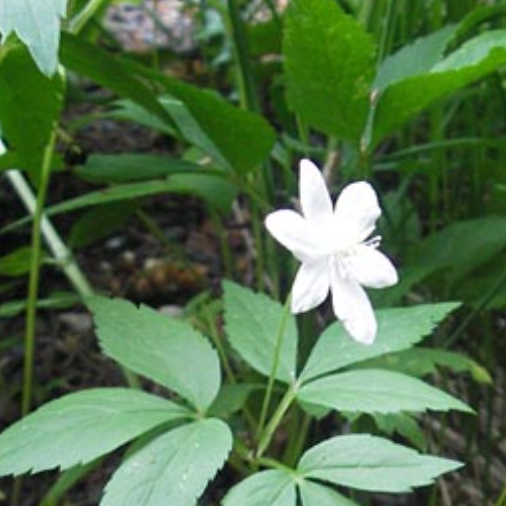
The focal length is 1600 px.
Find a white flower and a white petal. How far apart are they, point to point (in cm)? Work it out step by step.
White flower: pixel (335, 250), depth ≈ 27.3 cm
White petal: pixel (353, 309), depth ≈ 27.3 cm
Gap in the image plane ≈ 1.0 cm
Depth gap = 27.3 - 27.3 = 0.0 cm
Total distance = sqrt(gap in the image plane^2 + depth gap^2) = sqrt(1.0^2 + 0.0^2) = 1.0 cm
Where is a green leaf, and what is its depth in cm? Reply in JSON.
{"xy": [65, 434], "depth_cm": 27.1}
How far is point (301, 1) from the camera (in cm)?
29.4
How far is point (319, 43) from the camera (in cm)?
29.8
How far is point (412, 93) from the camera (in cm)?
30.1
